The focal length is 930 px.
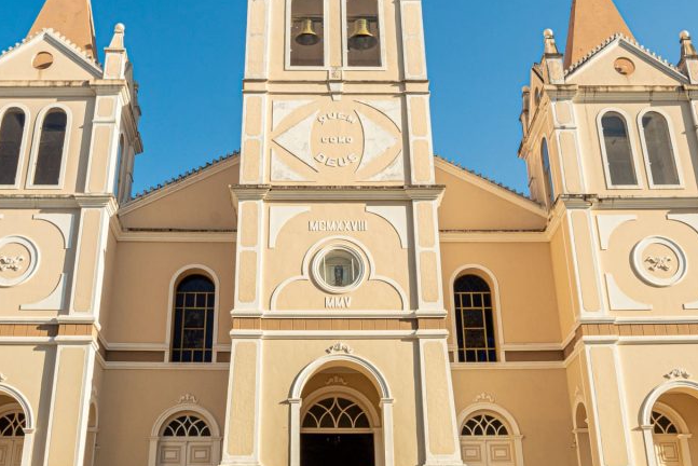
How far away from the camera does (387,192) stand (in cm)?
2121

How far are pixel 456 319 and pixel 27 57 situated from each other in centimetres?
1270

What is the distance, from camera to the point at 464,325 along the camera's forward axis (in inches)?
898

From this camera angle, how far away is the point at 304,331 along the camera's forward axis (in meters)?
19.8

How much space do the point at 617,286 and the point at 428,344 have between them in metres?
4.87

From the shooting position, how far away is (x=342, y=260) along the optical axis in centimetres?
2070

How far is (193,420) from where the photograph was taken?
70.7 ft

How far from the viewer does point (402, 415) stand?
1911cm

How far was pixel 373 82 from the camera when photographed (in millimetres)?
22609

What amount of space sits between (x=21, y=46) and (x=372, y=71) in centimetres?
906

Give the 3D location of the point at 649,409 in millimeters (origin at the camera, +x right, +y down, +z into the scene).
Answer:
(6415, 3751, 20172)

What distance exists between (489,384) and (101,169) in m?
10.5

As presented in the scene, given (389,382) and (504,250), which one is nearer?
(389,382)

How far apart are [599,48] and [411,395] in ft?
35.5

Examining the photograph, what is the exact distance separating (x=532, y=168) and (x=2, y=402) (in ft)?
49.0

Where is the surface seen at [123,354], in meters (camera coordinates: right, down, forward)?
(-5.27, 2.83, 21.71)

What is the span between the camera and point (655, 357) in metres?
20.7

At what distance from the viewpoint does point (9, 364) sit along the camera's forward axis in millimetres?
20017

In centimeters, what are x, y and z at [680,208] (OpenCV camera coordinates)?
(787, -59, 2226)
